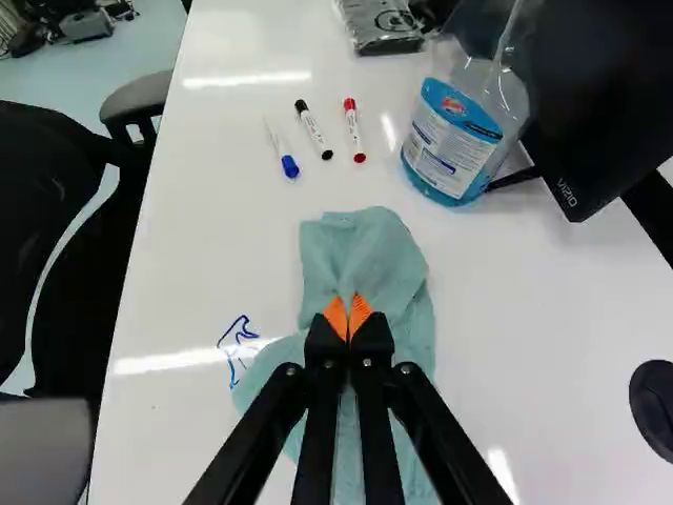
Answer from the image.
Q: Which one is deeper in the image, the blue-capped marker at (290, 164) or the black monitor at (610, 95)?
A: blue-capped marker
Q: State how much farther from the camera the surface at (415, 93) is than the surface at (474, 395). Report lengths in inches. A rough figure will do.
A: 7
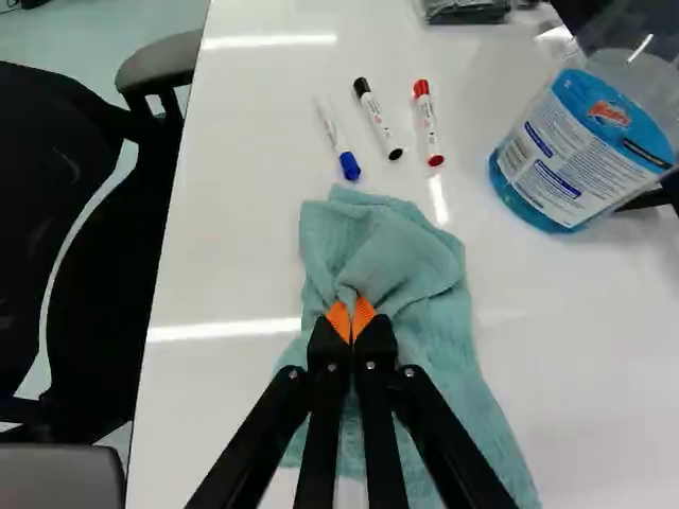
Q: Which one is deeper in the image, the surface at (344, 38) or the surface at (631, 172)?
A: surface at (344, 38)
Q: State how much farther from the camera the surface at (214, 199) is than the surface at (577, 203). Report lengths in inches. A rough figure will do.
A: 2
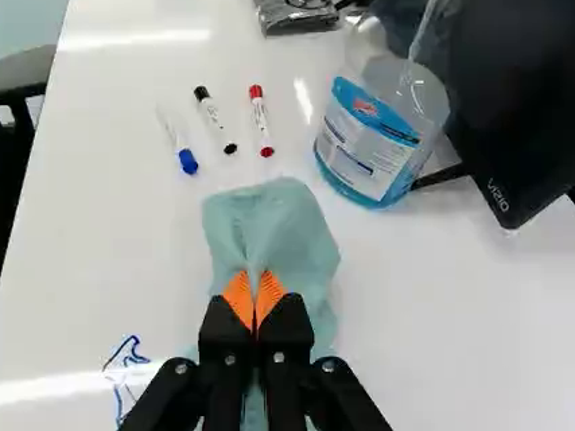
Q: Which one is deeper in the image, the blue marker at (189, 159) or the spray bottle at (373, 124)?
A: blue marker
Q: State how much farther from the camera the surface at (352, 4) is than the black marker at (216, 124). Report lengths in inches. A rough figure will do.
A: 7
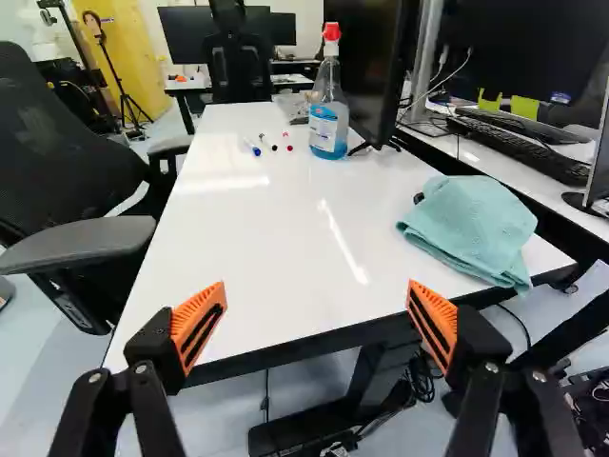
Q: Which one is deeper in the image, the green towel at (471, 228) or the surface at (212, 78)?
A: surface at (212, 78)
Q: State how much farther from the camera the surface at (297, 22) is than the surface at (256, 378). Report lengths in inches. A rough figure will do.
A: 146
